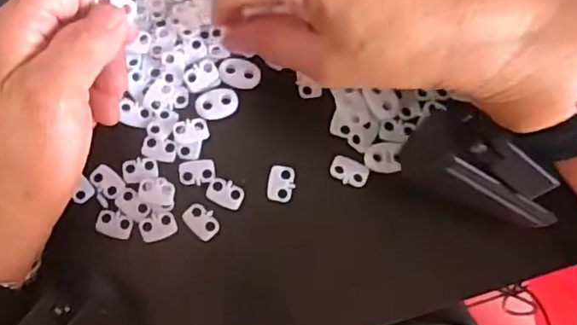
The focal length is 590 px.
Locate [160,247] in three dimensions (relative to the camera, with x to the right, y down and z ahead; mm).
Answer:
(-66, 43, 294)

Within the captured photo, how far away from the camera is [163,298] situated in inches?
11.33

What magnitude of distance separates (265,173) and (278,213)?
2.2 cm

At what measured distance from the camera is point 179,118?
0.310 m

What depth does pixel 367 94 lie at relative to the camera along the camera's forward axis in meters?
0.315

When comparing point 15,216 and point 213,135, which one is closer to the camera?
point 15,216

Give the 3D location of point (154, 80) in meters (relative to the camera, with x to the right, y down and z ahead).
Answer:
(-0.073, -0.044, 0.311)

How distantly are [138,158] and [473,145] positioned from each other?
6.23 inches

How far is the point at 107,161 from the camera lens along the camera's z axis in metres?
0.300

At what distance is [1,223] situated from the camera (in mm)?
211

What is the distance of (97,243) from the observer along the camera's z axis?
0.945ft

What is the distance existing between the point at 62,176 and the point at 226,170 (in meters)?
0.106

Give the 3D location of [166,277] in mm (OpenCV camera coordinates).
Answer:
(-62, 58, 291)

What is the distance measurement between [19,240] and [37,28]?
0.276 feet

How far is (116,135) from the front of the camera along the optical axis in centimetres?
30.3

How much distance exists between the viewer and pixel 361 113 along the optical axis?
1.039 ft

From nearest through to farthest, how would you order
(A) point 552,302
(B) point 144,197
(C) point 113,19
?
(C) point 113,19, (B) point 144,197, (A) point 552,302

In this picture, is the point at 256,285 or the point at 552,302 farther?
the point at 552,302

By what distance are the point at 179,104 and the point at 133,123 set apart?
27mm

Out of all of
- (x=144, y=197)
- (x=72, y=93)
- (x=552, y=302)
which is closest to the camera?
(x=72, y=93)

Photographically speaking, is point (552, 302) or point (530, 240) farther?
point (552, 302)

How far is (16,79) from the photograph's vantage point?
20.3cm

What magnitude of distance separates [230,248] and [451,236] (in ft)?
0.362
